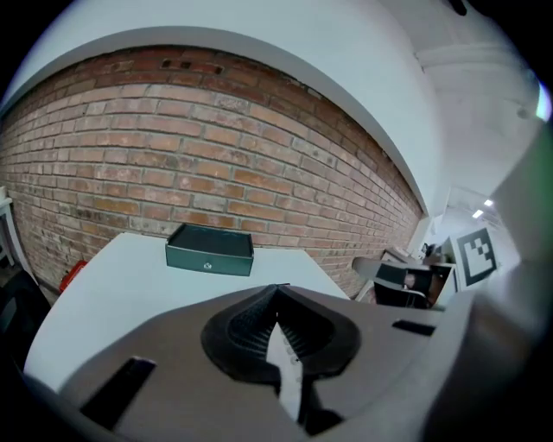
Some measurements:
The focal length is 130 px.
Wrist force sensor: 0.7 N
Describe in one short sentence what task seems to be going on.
The gripper seems to be approaching an open-topped container on a tabletop, perhaps to put something in it or move it.
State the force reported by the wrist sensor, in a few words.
0.7 N
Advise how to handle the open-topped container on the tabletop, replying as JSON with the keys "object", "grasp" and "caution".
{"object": "dark green open-topped container", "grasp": "pinch one of its upright walls from above", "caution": "keep it level and avoid pushing it off the back edge"}
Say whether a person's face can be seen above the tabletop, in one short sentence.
No, there is no face visible above the tabletop.
When you look at this picture and think about how far things are from the camera, which would you say is nearer, the spot at pixel <175, 130> or the spot at pixel <373, 125>? Reply in plain English.
Between the spot at pixel <175, 130> and the spot at pixel <373, 125>, the lens is nearest to the spot at pixel <175, 130>.
